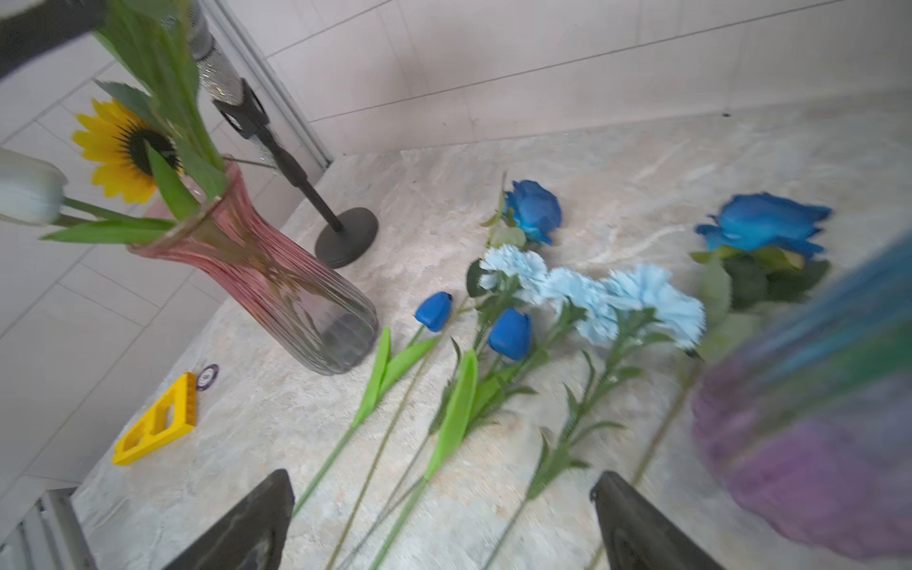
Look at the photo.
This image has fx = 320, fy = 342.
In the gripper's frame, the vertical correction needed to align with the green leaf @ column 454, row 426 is 121 mm down.
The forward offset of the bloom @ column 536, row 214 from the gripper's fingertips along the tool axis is 276 mm.
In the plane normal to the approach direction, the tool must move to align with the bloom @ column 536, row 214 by 94 mm right and 10 mm up.
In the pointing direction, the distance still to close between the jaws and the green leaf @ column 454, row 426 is 132 mm.
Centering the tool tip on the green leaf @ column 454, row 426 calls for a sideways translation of 6 mm right.
